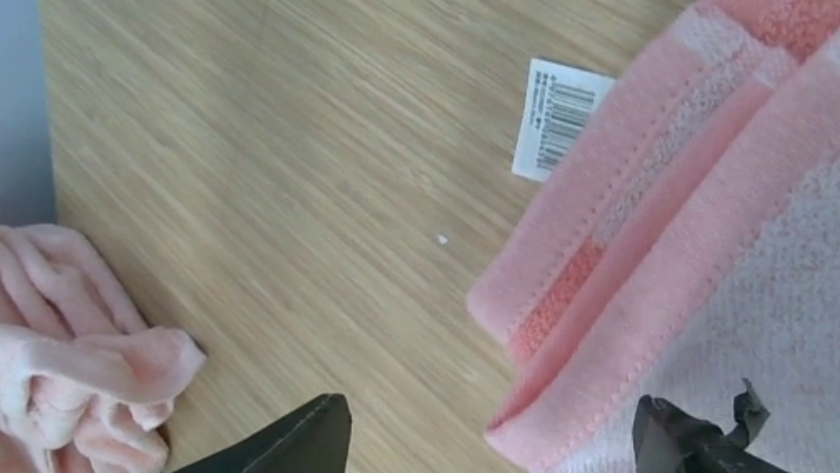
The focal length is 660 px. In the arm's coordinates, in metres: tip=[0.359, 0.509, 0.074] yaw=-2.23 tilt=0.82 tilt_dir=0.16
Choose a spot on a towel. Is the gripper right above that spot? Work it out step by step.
Towel: at (74, 385)
Where the gripper would land: (548, 376)
Gap right in the image ≈ -0.264 m
Gap up in the image ≈ -0.069 m
Image right, in the arm's axes = (cos(yaw), sin(yaw)) = (cos(-2.23), sin(-2.23)) = (-0.612, -0.790)
Image up, in the arm's axes = (-sin(yaw), cos(yaw)) = (0.790, -0.612)
Move = gap right × image right + gap up × image up = -0.264 × (-0.612, -0.790) + (-0.069) × (0.790, -0.612) = (0.107, 0.251) m
Target = tip + move = (0.359, 0.509) + (0.107, 0.251) = (0.466, 0.760) m
Length of the move = √(0.107² + 0.251²) = 0.273 m
Lined up (within 0.02 m)? 0.273 ≥ 0.02, so no
